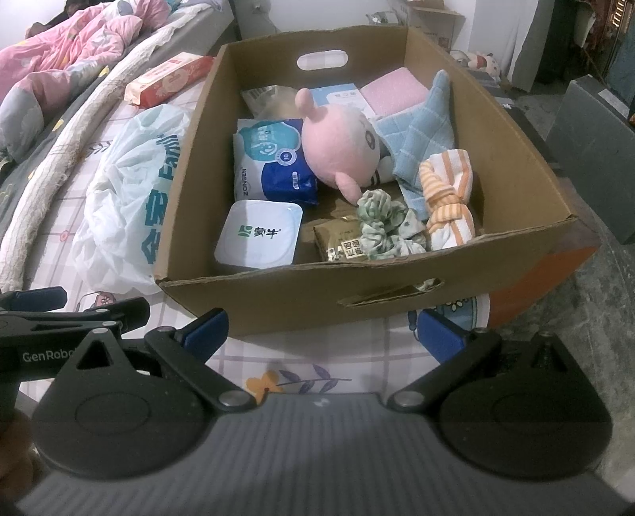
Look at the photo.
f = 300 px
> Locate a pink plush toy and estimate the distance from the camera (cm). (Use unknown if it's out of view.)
(341,148), 26.4 cm
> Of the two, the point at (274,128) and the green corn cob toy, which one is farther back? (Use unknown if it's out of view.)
unknown
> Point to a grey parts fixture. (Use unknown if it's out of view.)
unknown
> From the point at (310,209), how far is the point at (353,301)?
13.6 cm
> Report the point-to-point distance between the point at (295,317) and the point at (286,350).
4.6 cm
